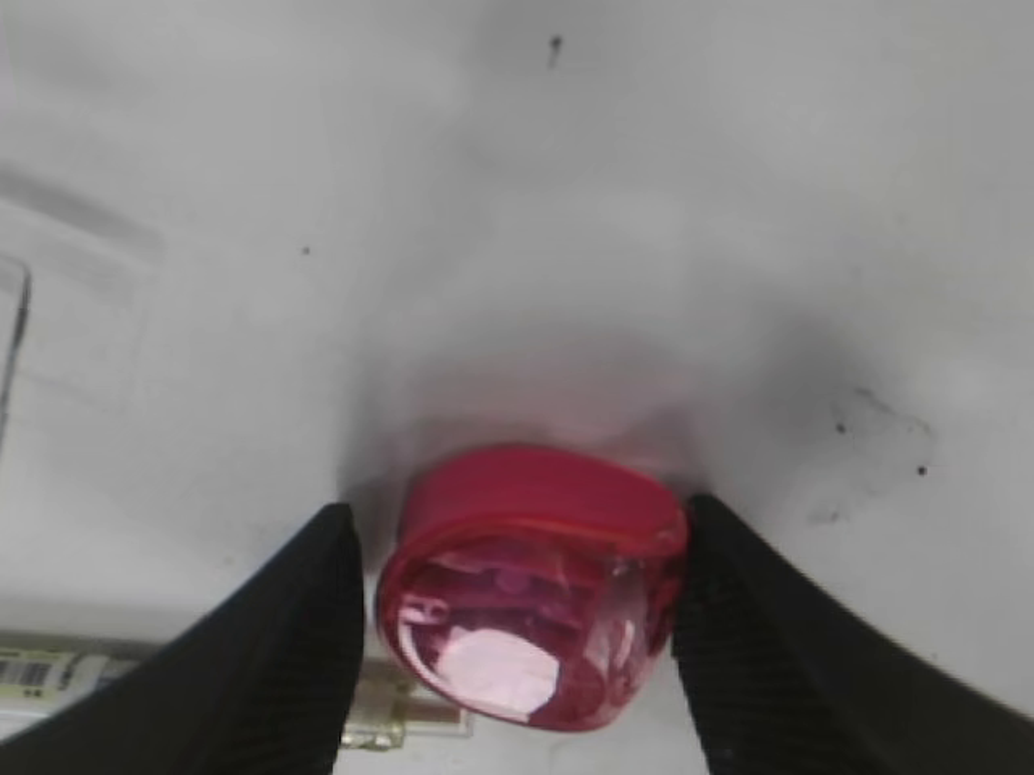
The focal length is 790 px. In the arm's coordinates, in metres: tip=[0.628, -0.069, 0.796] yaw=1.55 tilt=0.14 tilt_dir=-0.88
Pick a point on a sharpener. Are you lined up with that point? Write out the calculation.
Sharpener: at (525, 590)
Spot straight below the gripper: (512, 523)
Offset right in the image ≈ 0.003 m
Offset up in the image ≈ 0.003 m
Image right, in the arm's axes = (cos(yaw), sin(yaw)) = (cos(1.55), sin(1.55)) = (0.021, 1.000)
Image up, in the arm's axes = (-sin(yaw), cos(yaw)) = (-1.000, 0.021)
Move = offset right · image right + offset up · image up = 0.003 · (0.021, 1.000) + 0.003 · (-1.000, 0.021) = (-0.003, 0.003) m
Target = tip + move = (0.628, -0.069) + (-0.003, 0.003) = (0.625, -0.066) m
Distance to move = √((-0.003)² + 0.003²) = 0.004 m
Lined up (within 0.02 m)? 0.004 < 0.02, so yes
